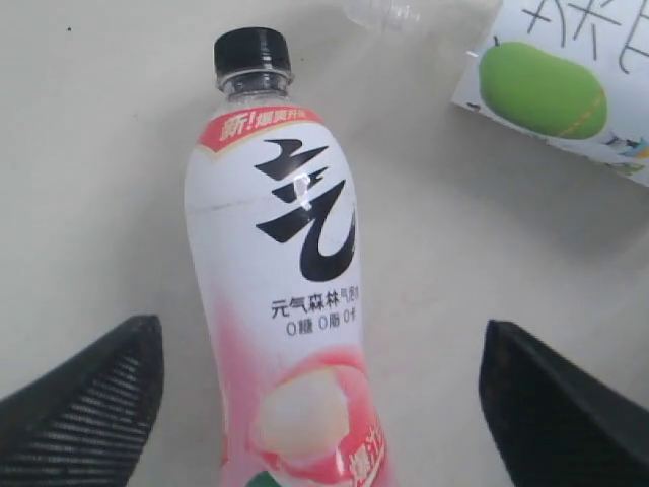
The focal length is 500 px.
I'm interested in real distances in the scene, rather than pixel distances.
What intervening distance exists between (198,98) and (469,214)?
5.47 inches

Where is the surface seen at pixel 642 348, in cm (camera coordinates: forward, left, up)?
(21.9, -13.9, -5.5)

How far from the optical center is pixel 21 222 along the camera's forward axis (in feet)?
0.796

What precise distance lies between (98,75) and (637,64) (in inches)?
8.99

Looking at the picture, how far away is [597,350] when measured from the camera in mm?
220

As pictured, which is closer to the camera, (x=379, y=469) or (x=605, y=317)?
(x=379, y=469)

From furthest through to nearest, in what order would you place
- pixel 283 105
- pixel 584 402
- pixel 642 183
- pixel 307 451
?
pixel 642 183
pixel 283 105
pixel 307 451
pixel 584 402

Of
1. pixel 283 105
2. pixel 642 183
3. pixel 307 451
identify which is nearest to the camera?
pixel 307 451

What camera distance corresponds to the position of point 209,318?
0.184m

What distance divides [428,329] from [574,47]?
0.127 meters

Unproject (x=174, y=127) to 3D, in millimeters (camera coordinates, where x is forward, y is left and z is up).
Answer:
(241, 71, 45)

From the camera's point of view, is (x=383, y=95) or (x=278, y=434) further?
(x=383, y=95)

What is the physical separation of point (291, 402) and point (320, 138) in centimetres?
9.2

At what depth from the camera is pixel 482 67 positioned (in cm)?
18.5

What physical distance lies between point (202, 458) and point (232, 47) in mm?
179

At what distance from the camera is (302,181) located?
0.566 feet

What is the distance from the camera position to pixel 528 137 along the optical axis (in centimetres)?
22.9

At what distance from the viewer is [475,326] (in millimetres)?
224

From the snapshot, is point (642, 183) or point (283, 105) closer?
point (283, 105)

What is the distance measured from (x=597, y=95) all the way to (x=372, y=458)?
0.147 metres

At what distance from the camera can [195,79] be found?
0.242 metres

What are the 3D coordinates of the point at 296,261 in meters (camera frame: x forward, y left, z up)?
(0.169, 0.009, -0.014)

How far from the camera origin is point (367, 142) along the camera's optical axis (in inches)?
9.20
